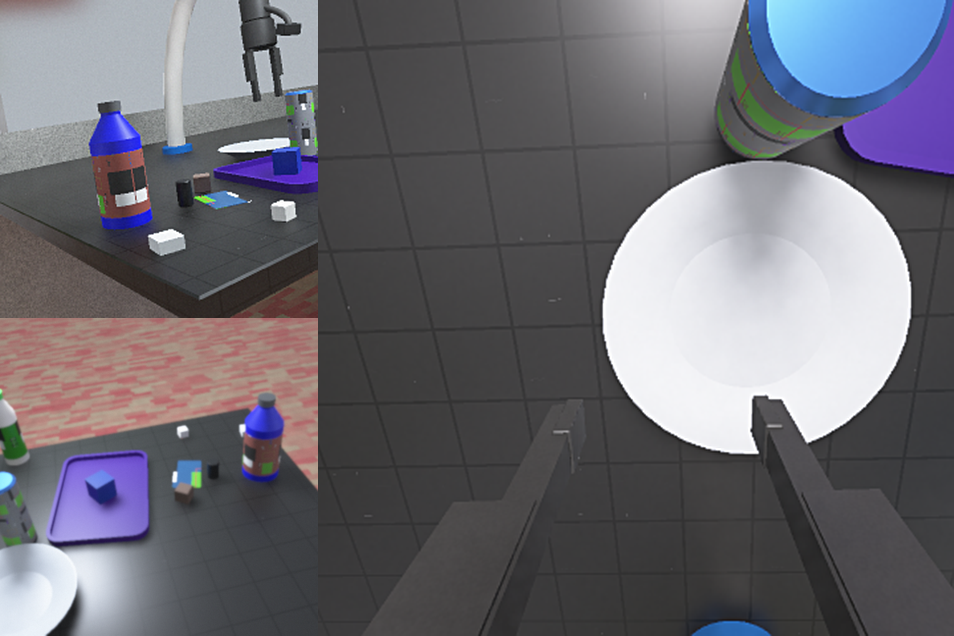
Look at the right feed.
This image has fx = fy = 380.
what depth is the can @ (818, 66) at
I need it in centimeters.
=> Approximately 9.7 centimeters
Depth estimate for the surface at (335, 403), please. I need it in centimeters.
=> Approximately 31.6 centimeters
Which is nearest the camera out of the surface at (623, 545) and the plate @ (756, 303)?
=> The plate @ (756, 303)
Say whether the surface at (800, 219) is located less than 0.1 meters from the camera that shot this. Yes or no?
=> No
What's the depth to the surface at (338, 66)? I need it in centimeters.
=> Approximately 24.3 centimeters
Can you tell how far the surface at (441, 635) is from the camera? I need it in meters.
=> Approximately 0.070 meters
